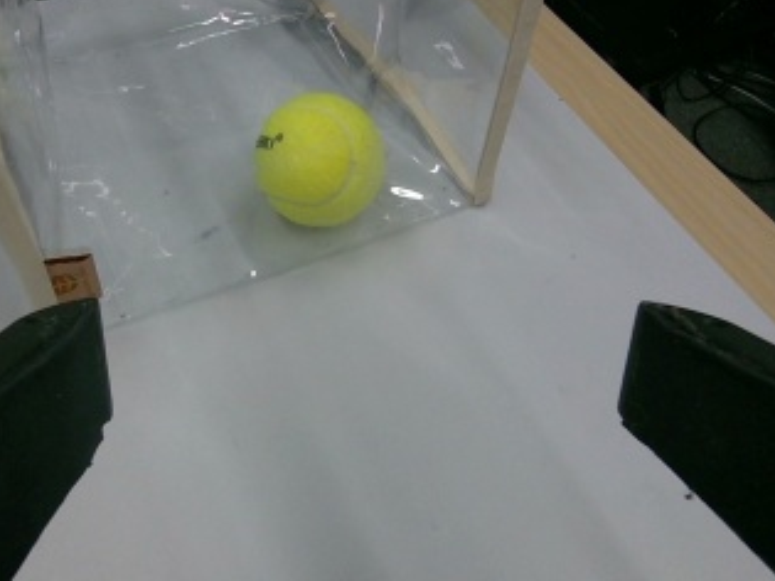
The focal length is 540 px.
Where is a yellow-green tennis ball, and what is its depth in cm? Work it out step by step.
Pixel: (321, 151)
Edges: (319, 94), (319, 225)
Span in the image = 225 − 94 = 131 px
True span ≈ 6.3 cm
Distance from the camera = focal length × true span / span in the image = 540 × 6.3 / 131 = 26.0 cm
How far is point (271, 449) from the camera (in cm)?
23.3
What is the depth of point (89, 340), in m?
0.08
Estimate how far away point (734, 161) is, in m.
1.35
